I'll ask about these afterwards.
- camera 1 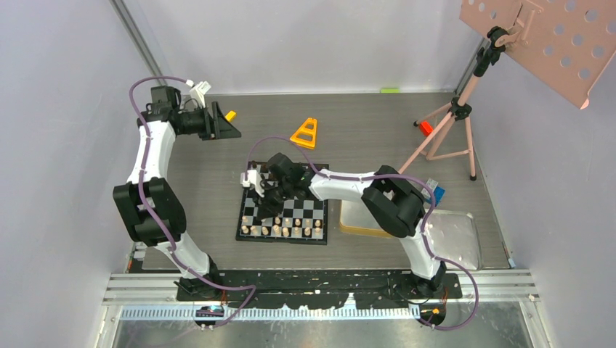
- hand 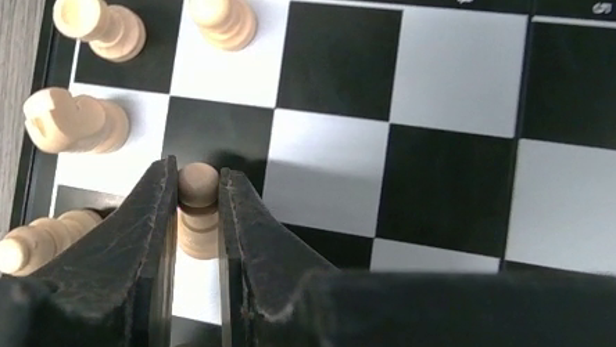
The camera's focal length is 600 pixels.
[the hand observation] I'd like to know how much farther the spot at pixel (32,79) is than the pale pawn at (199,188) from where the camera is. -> My estimate is 4 cm.
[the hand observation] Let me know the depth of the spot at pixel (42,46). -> It's roughly 18 cm from the lens.
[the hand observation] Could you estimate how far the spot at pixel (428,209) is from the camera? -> About 17 cm.
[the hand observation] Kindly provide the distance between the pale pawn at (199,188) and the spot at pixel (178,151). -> Close to 4 cm.
